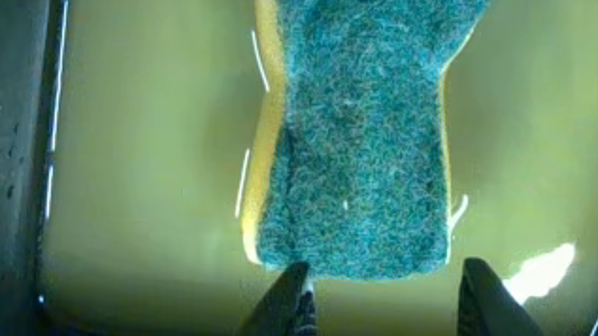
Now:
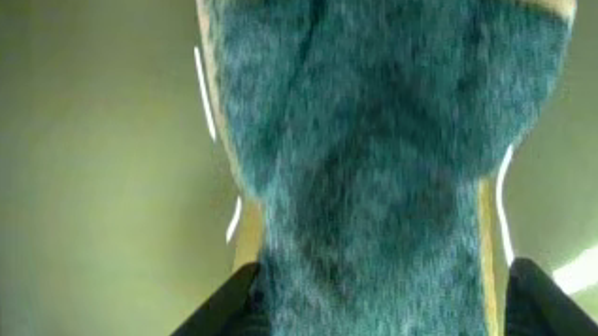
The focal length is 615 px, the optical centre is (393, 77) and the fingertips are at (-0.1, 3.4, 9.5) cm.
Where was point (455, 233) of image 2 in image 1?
[425, 107]
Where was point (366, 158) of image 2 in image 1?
[376, 30]
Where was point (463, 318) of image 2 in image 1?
[429, 171]
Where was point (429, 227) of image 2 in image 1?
[409, 96]
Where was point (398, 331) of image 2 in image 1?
[387, 172]
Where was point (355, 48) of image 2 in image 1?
out of view
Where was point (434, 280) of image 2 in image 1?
[411, 139]
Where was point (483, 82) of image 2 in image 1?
out of view
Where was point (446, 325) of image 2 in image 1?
[418, 175]
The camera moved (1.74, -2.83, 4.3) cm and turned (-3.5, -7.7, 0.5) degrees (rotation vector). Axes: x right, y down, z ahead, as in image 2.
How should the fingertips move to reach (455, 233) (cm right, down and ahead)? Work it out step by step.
Match in image 1: (425, 107)
Lens distortion: small
Without the rotation = (425, 107) rotated by (3.5, 7.7, -0.5) degrees = (509, 69)
Disparity in y = 69 − 233 = -164 px
Pixels from centre = 69 − 77 = -8 px
Depth = (focal length × move down − pixels from centre × move ahead) ÷ disparity = (615 × (-2.83) − (-8) × 4.3) ÷ (-164) = (-1740.45 − (-34.4)) ÷ (-164) = -1706.05 ÷ (-164) = 10.4 cm
Right of the camera = (x − centre x) × depth ÷ focal length = (455 − 393) × 10.4 ÷ 615 = 1.0 cm
Down from the camera = (y − centre y) × depth ÷ focal length = (233 − 77) × 10.4 ÷ 615 = 2.6 cm
Offset = (right, down, depth) − fingertips = (1.0, 2.6, 10.4) − (-0.1, 3.4, 9.5) = (1.1, -0.8, 0.9) cm
Between the fingers? maybe
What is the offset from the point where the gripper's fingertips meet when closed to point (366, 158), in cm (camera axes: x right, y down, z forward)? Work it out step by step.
Match in image 1: (376, 30)
Lens distortion: small
Without the rotation = (376, 30) rotated by (3.5, 7.7, -0.5) degrees = (459, -9)
Disparity in y = -9 − 158 = -167 px
Pixels from centre = -9 − 77 = -86 px
Depth = (focal length × move down − pixels from centre × move ahead) ÷ disparity = (615 × (-2.83) − (-86) × 4.3) ÷ (-167) = (-1740.45 − (-369.8)) ÷ (-167) = -1370.65 ÷ (-167) = 8.2 cm
Right of the camera = (x − centre x) × depth ÷ focal length = (366 − 393) × 8.2 ÷ 615 = -0.4 cm
Down from the camera = (y − centre y) × depth ÷ focal length = (158 − 77) × 8.2 ÷ 615 = 1.1 cm
Offset = (right, down, depth) − fingertips = (-0.4, 1.1, 8.2) − (-0.1, 3.4, 9.5) = (-0.3, -2.3, -1.3) cm
Between the fingers? no
